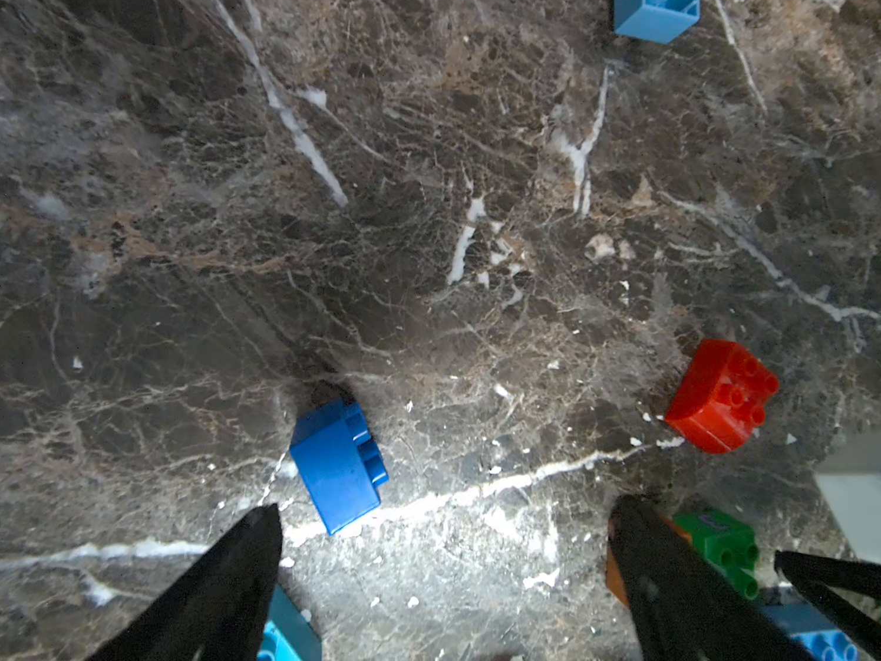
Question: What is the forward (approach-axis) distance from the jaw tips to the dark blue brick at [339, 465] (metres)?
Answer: Estimated 0.032 metres.

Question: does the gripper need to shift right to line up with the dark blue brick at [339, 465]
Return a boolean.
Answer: false

